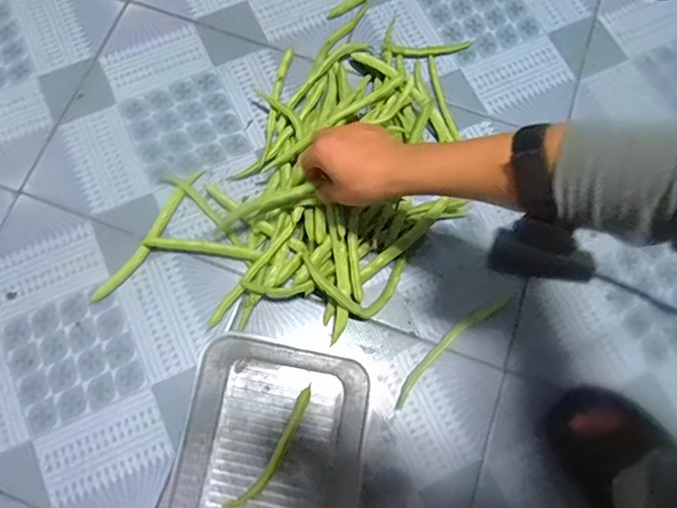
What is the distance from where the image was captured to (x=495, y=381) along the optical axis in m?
0.569

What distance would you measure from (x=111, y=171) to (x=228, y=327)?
0.246m

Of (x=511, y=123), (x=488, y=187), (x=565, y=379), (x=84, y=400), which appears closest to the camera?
(x=488, y=187)

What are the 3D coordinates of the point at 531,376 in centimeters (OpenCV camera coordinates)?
(21.2, 13.6, 57.3)

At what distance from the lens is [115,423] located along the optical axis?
0.516 m

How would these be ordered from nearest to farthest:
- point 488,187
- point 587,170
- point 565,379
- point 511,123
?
point 587,170 < point 488,187 < point 565,379 < point 511,123

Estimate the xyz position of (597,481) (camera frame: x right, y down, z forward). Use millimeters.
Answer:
(267, 236, 540)

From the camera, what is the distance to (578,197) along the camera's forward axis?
0.335m

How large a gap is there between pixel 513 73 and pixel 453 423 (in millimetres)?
456

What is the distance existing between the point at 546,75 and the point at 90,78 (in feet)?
1.970

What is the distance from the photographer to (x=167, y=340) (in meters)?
0.543

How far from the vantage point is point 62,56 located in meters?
0.629

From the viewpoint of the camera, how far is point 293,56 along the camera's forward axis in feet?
2.104

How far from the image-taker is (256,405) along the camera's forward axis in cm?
53.4

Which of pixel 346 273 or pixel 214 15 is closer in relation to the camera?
pixel 346 273

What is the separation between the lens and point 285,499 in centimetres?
51.0

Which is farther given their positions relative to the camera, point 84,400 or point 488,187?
point 84,400

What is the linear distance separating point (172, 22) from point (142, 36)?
44 millimetres

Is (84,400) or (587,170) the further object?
(84,400)

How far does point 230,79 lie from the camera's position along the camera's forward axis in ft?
2.100

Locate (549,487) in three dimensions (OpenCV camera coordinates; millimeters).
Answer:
(219, 245, 542)

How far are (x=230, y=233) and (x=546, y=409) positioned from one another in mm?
403

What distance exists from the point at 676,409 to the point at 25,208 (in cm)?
77.3
